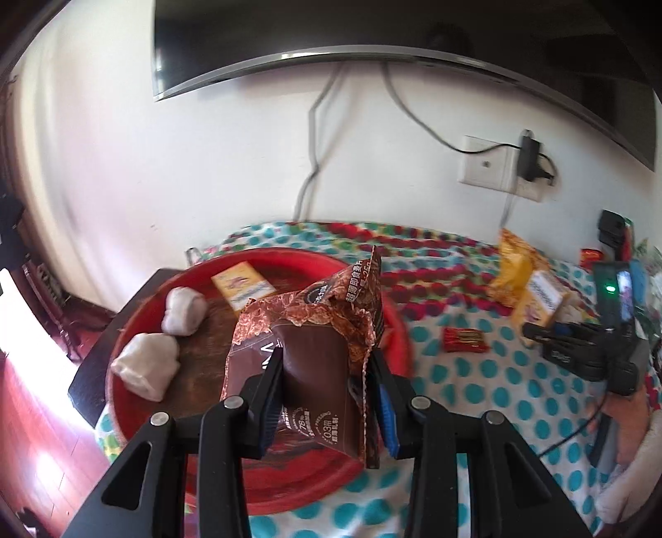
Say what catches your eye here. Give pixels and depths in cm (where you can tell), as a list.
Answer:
- red round tray [136, 421]: 17.8 cm
- brown snack bag [314, 343]: 10.2 cm
- small yellow box [242, 285]: 30.6 cm
- screen [373, 37]

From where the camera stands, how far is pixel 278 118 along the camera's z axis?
14.43 inches

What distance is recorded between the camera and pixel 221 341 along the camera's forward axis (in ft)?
0.904

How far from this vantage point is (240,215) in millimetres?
508

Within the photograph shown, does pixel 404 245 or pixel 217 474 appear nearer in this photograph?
pixel 217 474

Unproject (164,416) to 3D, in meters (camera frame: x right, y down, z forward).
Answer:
(-0.054, 0.044, 0.064)

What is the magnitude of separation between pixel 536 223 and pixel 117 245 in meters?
1.206

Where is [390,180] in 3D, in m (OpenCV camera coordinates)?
(0.110, -0.181, 0.402)

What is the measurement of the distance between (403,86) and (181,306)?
442 mm

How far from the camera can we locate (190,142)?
1.359ft

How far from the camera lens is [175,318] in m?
0.252

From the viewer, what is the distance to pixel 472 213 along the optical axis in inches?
15.69

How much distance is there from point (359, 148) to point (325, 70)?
0.152 meters

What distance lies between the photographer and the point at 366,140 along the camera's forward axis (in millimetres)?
367

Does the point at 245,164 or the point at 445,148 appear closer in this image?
the point at 445,148

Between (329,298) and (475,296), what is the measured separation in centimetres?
28.9

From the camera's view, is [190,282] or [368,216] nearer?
[190,282]

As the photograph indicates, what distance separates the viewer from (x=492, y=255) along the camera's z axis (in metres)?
0.396
